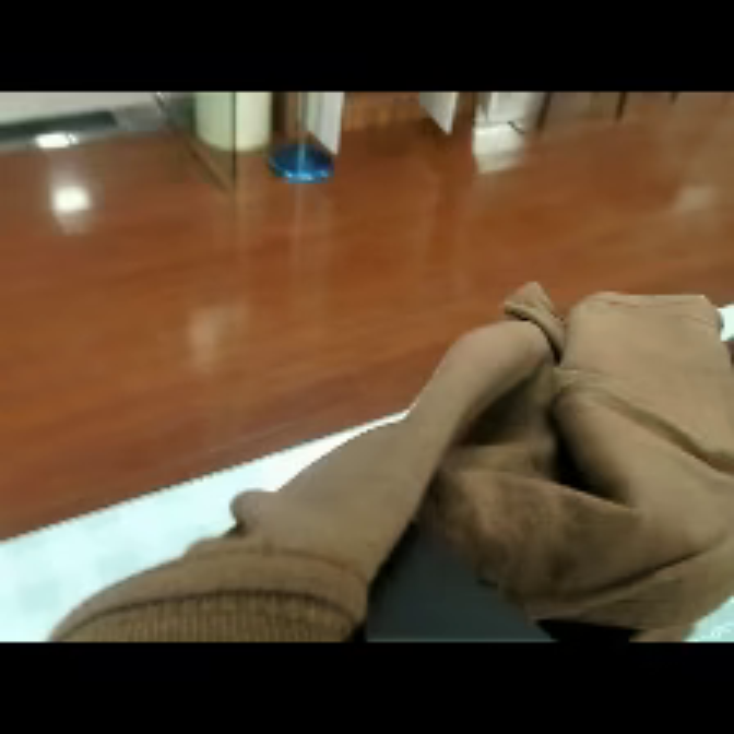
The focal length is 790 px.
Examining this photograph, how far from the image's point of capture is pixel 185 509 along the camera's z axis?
2.760 feet

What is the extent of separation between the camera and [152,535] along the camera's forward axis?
815 mm

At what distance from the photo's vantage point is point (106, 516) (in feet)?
2.70

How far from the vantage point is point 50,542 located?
797 millimetres

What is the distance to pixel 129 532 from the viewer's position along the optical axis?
2.677ft

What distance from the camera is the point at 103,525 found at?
817 mm
